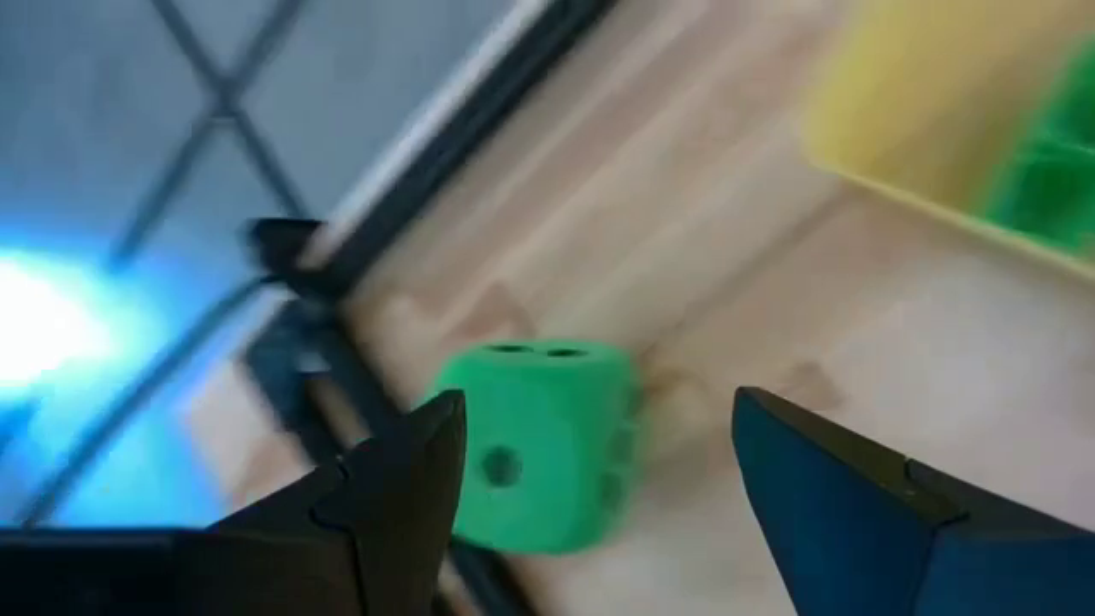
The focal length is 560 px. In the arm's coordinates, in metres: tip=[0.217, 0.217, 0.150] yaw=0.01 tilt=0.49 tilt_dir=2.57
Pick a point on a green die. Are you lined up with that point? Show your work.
Green die: at (550, 387)
Going straight down, the gripper lands at: (721, 325)
Error right in the picture ≈ -0.055 m
Error up in the picture ≈ -0.019 m
Picture right, in the arm's axes = (cos(yaw), sin(yaw)) = (cos(0.01), sin(0.01)) = (1.000, 0.010)
Picture up, in the arm's axes = (-sin(yaw), cos(yaw)) = (-0.010, 1.000)
Move = error right · picture right + error up · picture up = -0.055 · (1.000, 0.010) + (-0.019) · (-0.010, 1.000) = (-0.055, -0.020) m
Target = tip + move = (0.217, 0.217) + (-0.055, -0.020) = (0.162, 0.197) m
Distance to move = √((-0.055)² + (-0.020)²) = 0.059 m
Lined up (within 0.02 m)? 0.059 ≥ 0.02, so no
